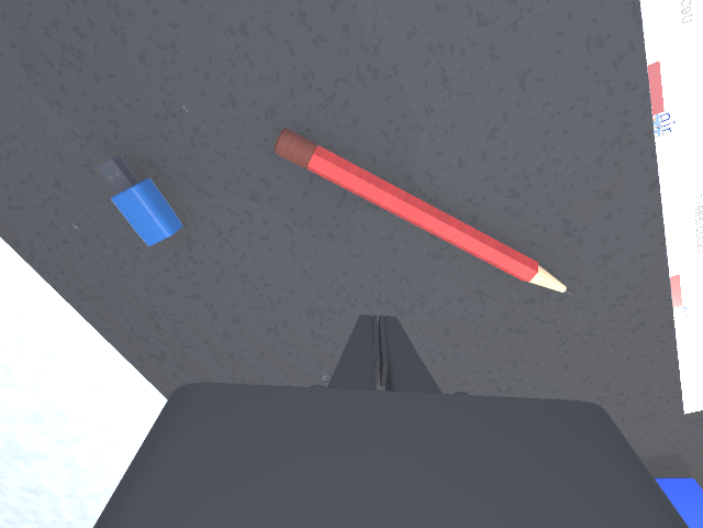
> How far do the fingertips need to slide left or right to match up with the plug?
[A] 93 mm right [B] 93 mm left
B
> Calculate the end-effector-frame translation, excluding approach, that aligns the gripper with the pencil.
[A] 13 mm right, 36 mm down [B] 13 mm right, 36 mm up
B
> Which side of the fingers is the surface at column 107, row 108 on, and how far over?
[A] 104 mm right [B] 104 mm left
B
> How far away does the pencil sit from the point where this was shot?
[A] 87 mm [B] 31 mm [C] 52 mm [D] 146 mm
D
> Test item: indicate whether the surface at column 56, row 11 is located left or right of the gripper.
[A] right [B] left
B
> Which way, and how far, should the hand shift sideways to be centered on the surface at column 610, row 279?
[A] 102 mm left [B] 102 mm right
B
> How far in front of the end effector tip, along its axis, is the plug?
[A] 13 mm [B] 26 mm [C] 51 mm [D] 7 mm
B
